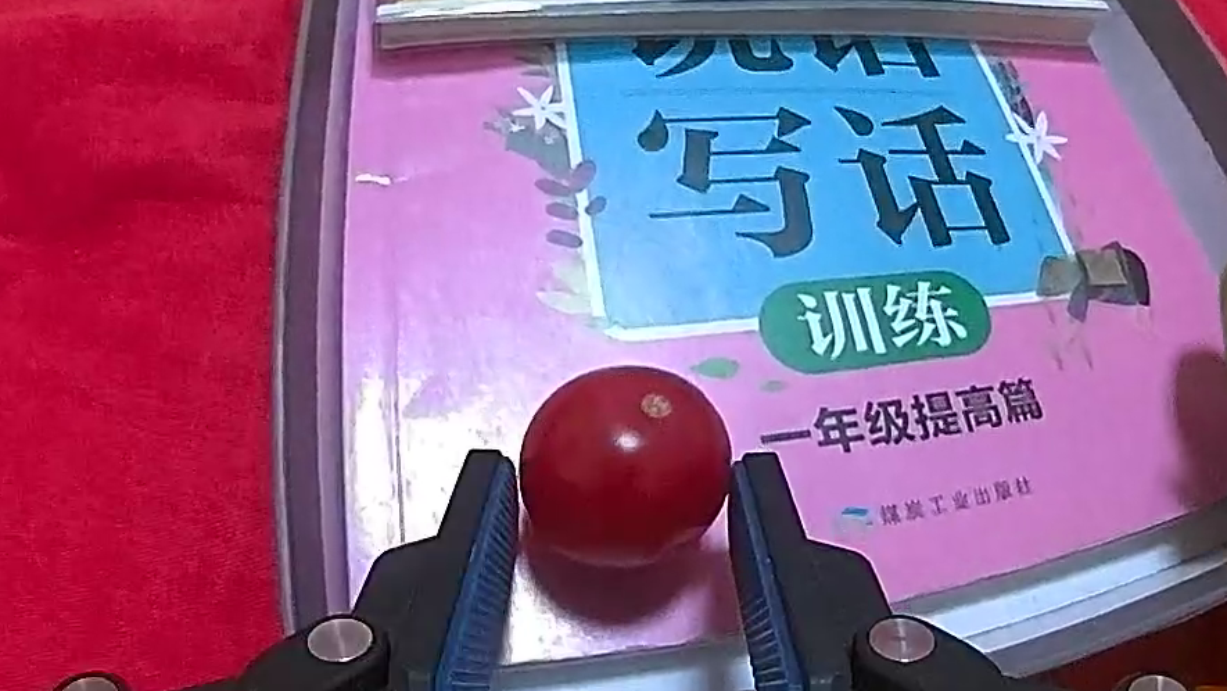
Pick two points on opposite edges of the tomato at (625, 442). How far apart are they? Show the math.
Actual span ≈ 2.9 cm
Endpoints: (625, 365), (625, 569)
Apparent span = 569 − 365 = 204 px
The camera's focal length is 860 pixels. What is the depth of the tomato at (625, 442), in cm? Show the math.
Depth = focal length × actual span / apparent span = 860 × 2.9 / 204 = 12.2 cm
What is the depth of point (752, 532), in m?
0.099
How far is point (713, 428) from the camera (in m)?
0.119
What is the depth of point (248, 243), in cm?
15.8
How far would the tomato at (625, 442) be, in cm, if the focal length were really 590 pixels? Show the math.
Depth = focal length × actual span / apparent span = 590 × 2.9 / 204 = 8.4 cm
